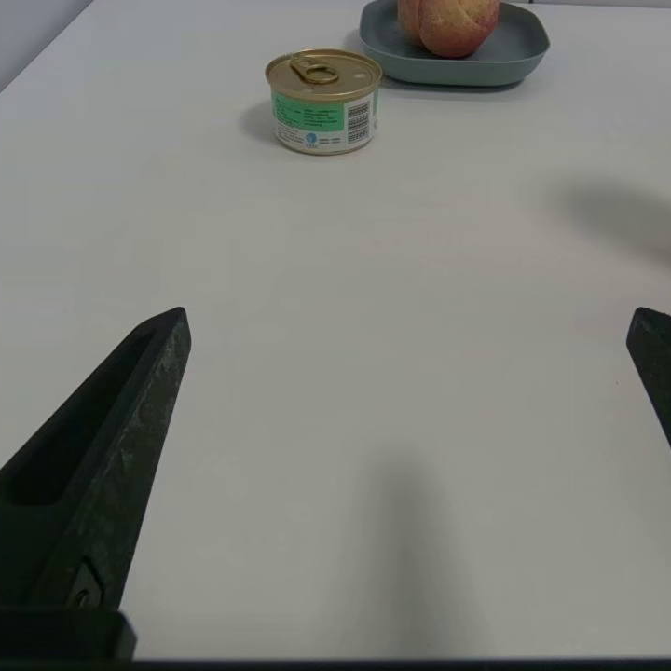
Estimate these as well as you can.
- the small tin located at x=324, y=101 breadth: 5.8 centimeters.
